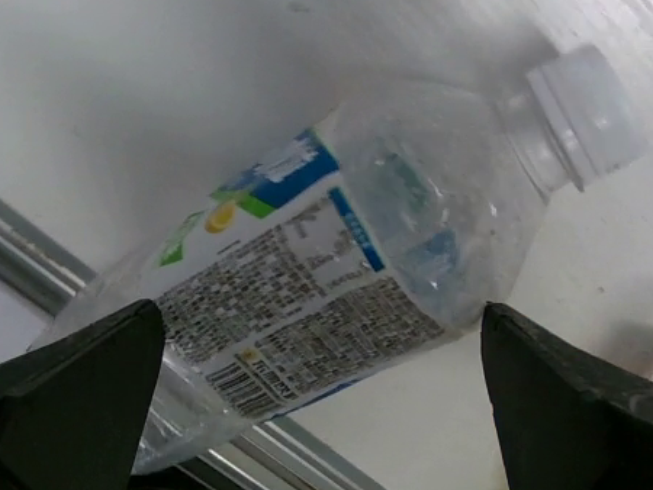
Work out whether the spot at pixel (524, 393) or the spot at pixel (84, 252) is the more distant one.
=> The spot at pixel (84, 252).
The spot at pixel (437, 21) from the spot at pixel (524, 393), distance? A rough figure will do. Don't use digits.
=> Ten centimetres.
Give me the direct distance from the spot at pixel (441, 42) to the spot at pixel (351, 434). A rough figure will do. Don't use digits.
=> Seventeen centimetres.
What distance is the spot at pixel (418, 406) from the camera at? A rough figure will do. Don't use digits.
=> Twenty-four centimetres.
Between the spot at pixel (418, 406) and the spot at pixel (84, 252), how far is it? A rough figure will do. Don't use digits.
=> Fifteen centimetres.
How far from the camera would you say the spot at pixel (351, 434) is? A rough figure will do. Don't use digits.
=> Twenty-five centimetres.
How far into the scene is the spot at pixel (441, 42), counting from the camera? A rough figure will do. Don't use digits.
=> Sixteen centimetres.
